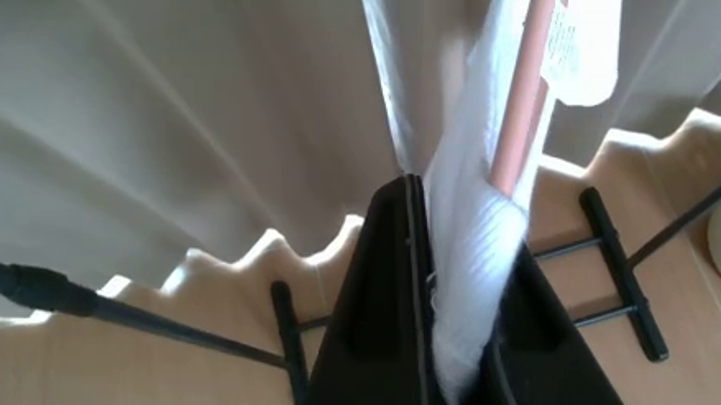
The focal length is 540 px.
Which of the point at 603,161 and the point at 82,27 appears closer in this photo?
the point at 82,27

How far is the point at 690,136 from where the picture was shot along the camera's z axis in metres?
1.305

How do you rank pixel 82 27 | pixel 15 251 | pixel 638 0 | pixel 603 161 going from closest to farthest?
pixel 82 27 < pixel 638 0 < pixel 15 251 < pixel 603 161

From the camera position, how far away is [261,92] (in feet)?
2.576

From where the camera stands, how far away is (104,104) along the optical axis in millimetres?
722

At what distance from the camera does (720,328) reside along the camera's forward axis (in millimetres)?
1116

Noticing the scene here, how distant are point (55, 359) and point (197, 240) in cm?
53.9

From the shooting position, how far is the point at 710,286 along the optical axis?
1.156 meters

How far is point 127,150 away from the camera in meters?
0.825

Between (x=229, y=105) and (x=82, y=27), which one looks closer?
(x=82, y=27)

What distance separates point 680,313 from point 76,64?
1234mm

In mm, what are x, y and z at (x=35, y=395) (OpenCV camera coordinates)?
(-791, 475, 1331)

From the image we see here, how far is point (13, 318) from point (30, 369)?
0.461 feet

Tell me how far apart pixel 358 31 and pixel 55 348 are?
116.1 cm

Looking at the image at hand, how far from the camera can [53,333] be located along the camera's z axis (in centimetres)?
138.9

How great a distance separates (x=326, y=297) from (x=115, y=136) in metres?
0.655

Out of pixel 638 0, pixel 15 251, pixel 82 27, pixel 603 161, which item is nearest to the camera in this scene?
pixel 82 27

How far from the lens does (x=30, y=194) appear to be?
87.0cm

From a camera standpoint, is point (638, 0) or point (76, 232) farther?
point (76, 232)

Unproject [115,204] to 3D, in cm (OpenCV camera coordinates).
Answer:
(-43.3, 0.4, 97.6)

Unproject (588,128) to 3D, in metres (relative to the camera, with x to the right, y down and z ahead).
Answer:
(0.501, -0.162, 1.143)

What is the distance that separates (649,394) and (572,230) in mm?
398

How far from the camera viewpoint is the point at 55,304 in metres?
0.454
